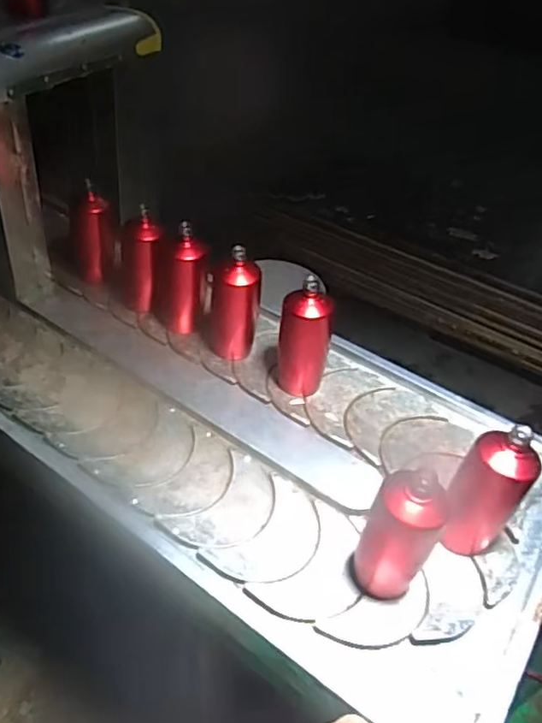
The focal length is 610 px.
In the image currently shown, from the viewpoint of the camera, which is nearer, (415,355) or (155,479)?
(155,479)

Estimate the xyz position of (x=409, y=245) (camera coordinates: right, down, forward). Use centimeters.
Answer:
(46.2, -39.3, 212.0)

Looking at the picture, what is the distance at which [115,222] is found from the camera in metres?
1.22

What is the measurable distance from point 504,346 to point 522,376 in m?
0.11

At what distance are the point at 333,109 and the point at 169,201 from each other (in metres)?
0.68

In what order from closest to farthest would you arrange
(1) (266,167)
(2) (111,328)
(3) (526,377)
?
1. (2) (111,328)
2. (3) (526,377)
3. (1) (266,167)

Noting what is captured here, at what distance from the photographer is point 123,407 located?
0.96m

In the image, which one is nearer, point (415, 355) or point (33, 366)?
point (33, 366)

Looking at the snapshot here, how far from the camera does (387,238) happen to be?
2.14 m

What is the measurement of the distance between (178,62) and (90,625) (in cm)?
180.7

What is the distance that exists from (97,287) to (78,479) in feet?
1.50

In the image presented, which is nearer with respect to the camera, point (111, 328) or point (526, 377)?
point (111, 328)

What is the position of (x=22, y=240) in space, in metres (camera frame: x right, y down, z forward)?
(-0.441, -0.216, 1.055)

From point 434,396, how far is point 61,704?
100.6 centimetres

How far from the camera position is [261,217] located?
228.4 centimetres

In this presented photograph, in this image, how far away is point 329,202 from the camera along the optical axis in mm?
2173

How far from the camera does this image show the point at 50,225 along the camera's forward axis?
1.17 m

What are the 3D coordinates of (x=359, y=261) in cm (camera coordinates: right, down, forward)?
(30.7, -35.2, 219.0)

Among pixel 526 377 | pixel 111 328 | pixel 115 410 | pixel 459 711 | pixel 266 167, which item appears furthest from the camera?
pixel 266 167

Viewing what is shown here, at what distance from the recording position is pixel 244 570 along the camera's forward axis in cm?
78.8

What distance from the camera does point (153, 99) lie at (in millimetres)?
2182

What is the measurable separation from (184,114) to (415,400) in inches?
65.64

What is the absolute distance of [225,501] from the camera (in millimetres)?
861
